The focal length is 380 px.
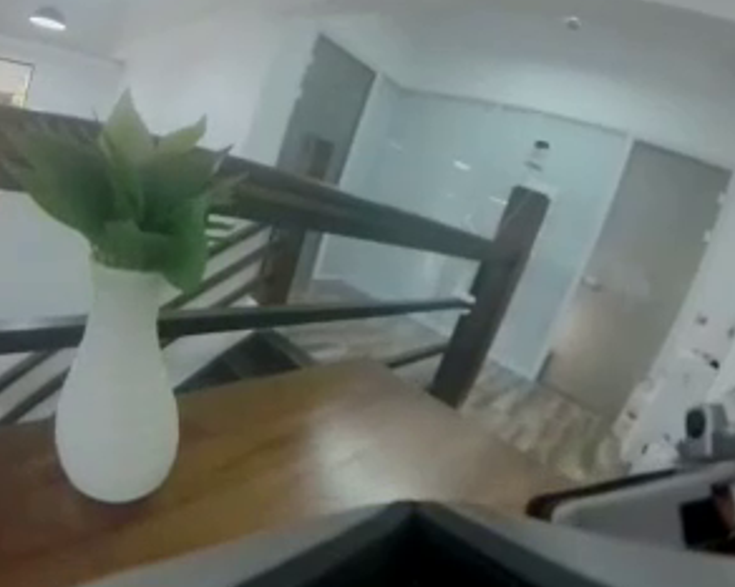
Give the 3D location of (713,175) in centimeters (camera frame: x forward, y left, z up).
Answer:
(241.7, -287.7, 104.9)

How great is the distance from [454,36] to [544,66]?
1104 millimetres

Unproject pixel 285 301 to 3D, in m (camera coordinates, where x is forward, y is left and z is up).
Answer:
(2.686, 0.582, -0.051)

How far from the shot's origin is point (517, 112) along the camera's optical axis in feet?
11.242

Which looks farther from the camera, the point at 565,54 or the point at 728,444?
the point at 565,54

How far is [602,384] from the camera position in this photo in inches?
118.21

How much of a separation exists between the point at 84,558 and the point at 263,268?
242.6cm

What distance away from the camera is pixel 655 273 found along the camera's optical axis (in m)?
2.744

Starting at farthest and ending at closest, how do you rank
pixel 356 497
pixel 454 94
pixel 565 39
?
pixel 454 94 > pixel 565 39 > pixel 356 497

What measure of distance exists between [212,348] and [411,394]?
6.897ft

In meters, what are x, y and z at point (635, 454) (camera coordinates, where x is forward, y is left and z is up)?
(2.133, -1.846, -1.109)

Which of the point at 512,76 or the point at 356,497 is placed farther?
the point at 512,76

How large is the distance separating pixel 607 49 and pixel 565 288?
7.559ft

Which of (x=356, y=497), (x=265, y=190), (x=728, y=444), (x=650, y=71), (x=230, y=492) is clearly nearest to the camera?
(x=728, y=444)

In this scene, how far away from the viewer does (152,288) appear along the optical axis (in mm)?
255

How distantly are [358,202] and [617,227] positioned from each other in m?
3.164

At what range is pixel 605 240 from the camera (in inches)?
118.22

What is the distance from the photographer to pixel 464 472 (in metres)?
0.484

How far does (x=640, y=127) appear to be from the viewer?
2.739 m

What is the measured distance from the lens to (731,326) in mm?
1921

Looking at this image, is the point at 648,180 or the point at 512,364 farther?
the point at 512,364

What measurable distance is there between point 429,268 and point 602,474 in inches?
101.85

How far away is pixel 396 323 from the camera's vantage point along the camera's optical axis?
12.336 ft
